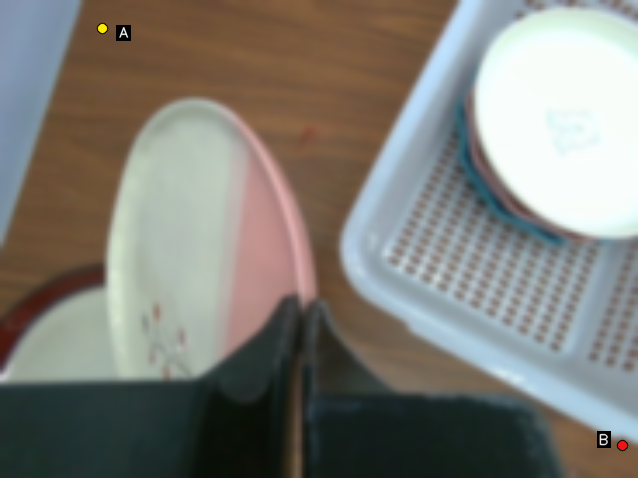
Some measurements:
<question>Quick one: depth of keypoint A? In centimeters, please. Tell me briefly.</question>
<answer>Relative to the camera, keypoint A sits at a depth of 36.1 cm.</answer>
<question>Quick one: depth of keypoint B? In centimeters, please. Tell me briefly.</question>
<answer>Looking through the camera, keypoint B is about 32.9 cm away.</answer>
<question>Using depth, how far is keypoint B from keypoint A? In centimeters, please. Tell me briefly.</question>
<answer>The segment joining keypoint B and keypoint A has a length of 59.7 cm.</answer>
